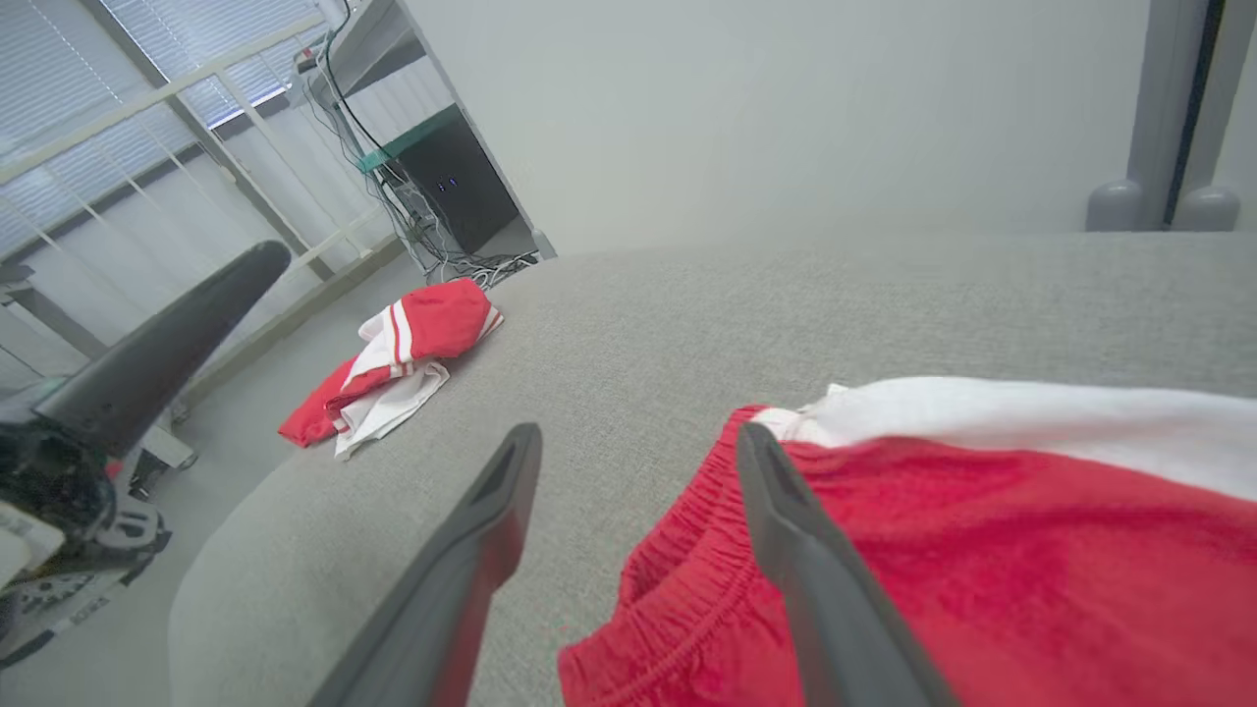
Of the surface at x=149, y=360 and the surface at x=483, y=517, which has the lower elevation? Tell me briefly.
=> The surface at x=483, y=517 is lower.
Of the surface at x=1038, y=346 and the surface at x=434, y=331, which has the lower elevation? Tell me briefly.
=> The surface at x=1038, y=346 is lower.
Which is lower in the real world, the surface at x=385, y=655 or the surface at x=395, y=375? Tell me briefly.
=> It's the surface at x=395, y=375.
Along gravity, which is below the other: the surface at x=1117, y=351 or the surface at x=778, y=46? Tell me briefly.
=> The surface at x=1117, y=351 is lower.
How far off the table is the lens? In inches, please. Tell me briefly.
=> The camera is at 5.9 in.
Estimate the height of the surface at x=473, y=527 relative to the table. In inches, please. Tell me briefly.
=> Its height is 3.9 in.
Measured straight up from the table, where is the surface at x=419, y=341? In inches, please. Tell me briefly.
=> It's 1.5 in up.
